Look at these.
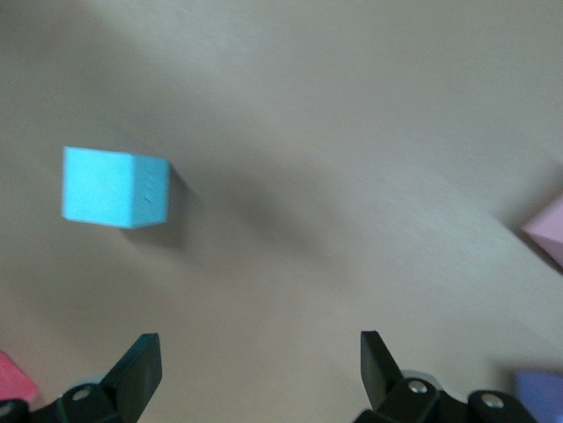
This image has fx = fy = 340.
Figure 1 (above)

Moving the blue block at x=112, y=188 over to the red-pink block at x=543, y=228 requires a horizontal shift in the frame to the right.
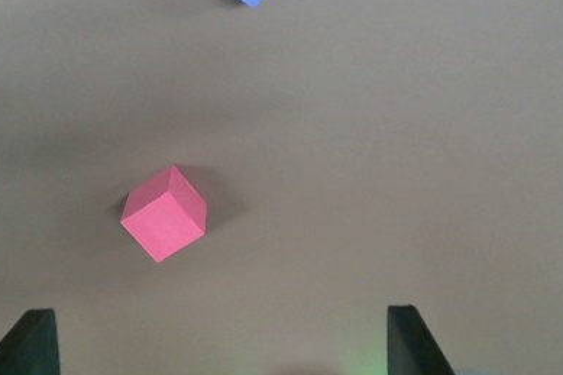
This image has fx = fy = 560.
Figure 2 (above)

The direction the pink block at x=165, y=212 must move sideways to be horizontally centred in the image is right.
